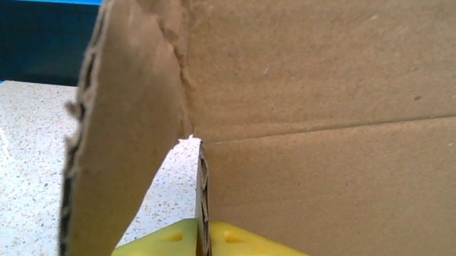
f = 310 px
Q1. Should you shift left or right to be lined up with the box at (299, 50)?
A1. right

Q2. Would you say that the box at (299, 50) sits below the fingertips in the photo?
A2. no

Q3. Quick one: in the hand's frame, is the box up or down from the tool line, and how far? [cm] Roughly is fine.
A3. up by 5

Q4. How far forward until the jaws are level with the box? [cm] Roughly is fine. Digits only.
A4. 1

